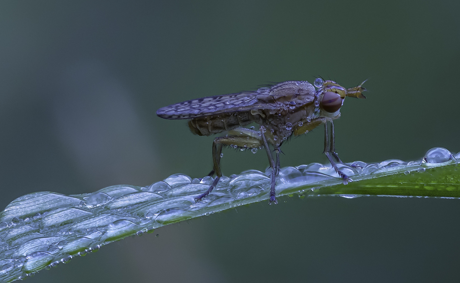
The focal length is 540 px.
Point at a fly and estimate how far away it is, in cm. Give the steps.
Location: (270, 118)
Endpoints: (158, 115), (364, 96)
Span in the image = sqrt((364 - 158)**2 + (115 - 96)**2) = 207 px
Physical span ~ 1.0 cm
Distance from the camera = focal length * physical span / span in the image = 540 * 1.0 / 207 = 2.6 cm
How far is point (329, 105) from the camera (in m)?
0.026
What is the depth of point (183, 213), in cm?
1.7
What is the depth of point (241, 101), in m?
0.026
